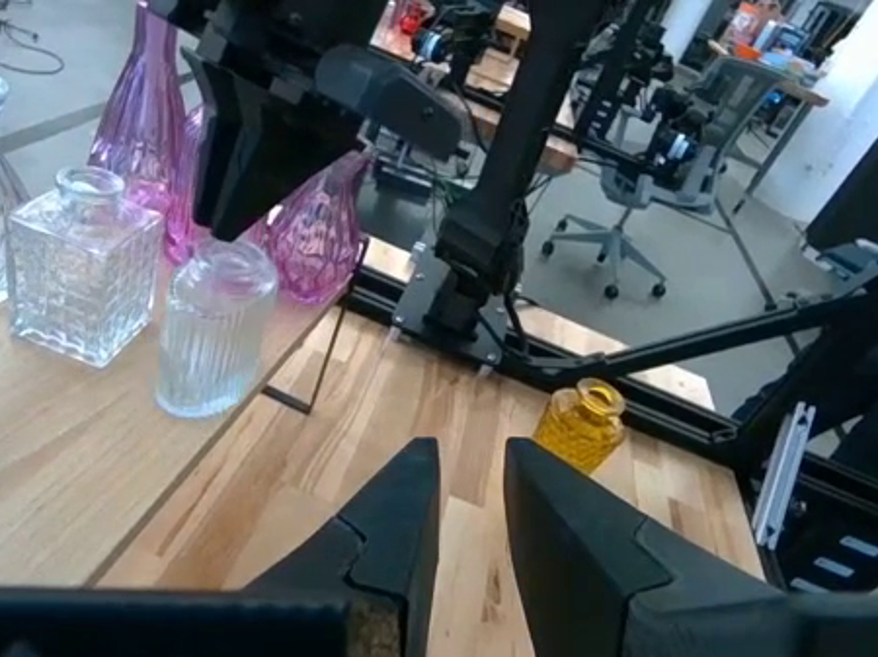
<question>What is the separation between the fingertips and the ribbed pink vase at (315, 236)? Give it in m. Roughly is fine. Return JSON.</question>
<answer>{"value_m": 0.31}</answer>
